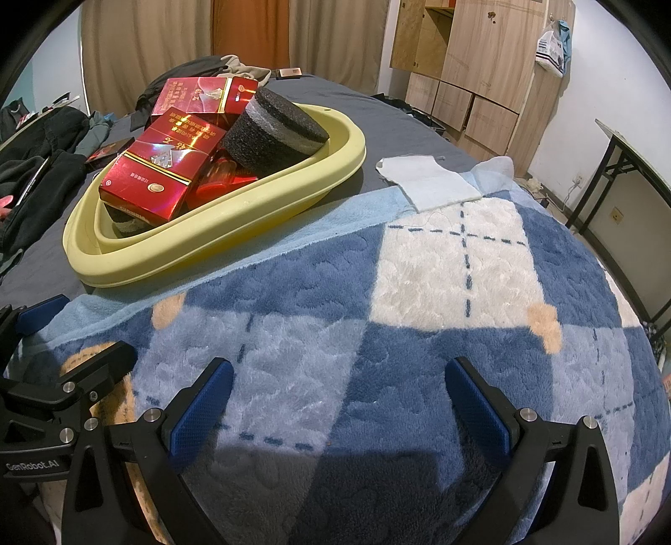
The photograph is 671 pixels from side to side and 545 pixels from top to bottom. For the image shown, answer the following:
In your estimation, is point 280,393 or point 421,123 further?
point 421,123

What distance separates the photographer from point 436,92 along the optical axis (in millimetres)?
1469

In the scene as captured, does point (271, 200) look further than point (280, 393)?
Yes

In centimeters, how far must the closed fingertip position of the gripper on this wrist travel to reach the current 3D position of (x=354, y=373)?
2.7

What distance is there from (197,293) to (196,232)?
45mm

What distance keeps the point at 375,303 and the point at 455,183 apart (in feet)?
0.670

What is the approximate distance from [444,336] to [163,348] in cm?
19.0

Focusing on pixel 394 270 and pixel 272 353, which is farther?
pixel 394 270

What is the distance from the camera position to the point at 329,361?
0.505ft

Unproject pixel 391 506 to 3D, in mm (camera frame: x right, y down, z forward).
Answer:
(30, 114, 100)

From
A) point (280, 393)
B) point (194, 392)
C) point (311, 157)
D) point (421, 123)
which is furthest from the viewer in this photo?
point (421, 123)

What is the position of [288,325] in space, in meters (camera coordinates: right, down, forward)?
(-0.029, 0.025, 0.167)

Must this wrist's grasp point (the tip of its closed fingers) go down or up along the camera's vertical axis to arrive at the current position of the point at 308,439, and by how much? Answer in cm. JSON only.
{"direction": "down", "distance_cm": 4.6}

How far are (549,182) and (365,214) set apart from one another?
6.502ft

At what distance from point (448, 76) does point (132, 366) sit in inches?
84.66

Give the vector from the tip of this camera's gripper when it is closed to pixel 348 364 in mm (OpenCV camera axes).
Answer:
(7, 10, 24)

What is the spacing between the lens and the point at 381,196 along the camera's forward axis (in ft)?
0.831

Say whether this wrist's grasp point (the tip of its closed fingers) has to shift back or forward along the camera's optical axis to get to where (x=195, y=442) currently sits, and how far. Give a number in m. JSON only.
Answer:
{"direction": "back", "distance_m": 0.054}

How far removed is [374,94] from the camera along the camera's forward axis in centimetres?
178.5

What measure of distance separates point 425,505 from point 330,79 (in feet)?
7.284

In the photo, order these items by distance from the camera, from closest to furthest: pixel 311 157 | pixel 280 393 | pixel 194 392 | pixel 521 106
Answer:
1. pixel 194 392
2. pixel 280 393
3. pixel 311 157
4. pixel 521 106

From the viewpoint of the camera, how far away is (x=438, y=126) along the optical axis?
1526 mm

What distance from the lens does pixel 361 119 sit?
0.401m

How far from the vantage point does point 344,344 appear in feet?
0.527

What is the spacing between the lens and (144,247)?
0.144 meters

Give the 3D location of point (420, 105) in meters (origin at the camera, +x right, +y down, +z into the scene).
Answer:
(0.684, -1.431, 1.659)

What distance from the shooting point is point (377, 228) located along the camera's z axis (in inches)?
8.81
